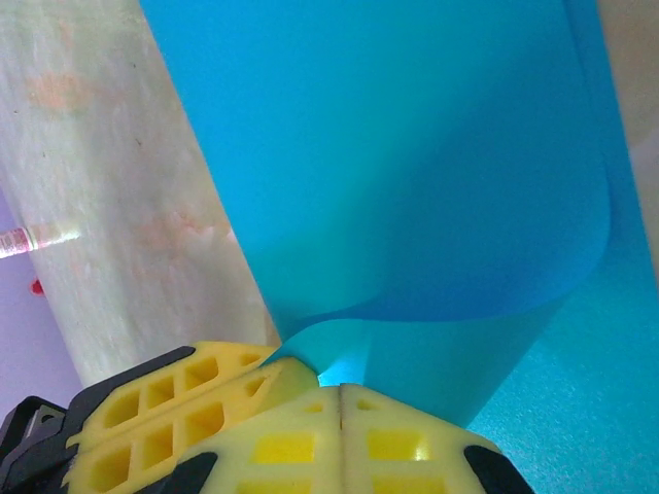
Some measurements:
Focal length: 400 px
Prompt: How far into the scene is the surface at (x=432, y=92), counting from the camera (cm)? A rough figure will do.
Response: 7 centimeters

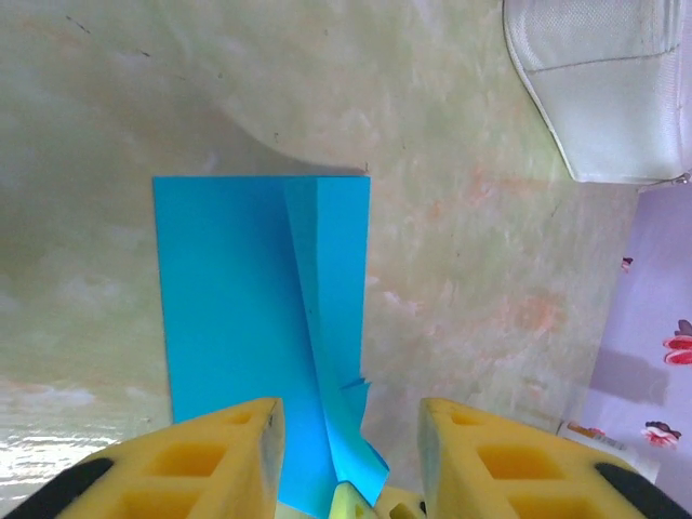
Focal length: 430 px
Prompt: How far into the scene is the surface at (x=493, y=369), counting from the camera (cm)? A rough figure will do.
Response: 35 centimeters

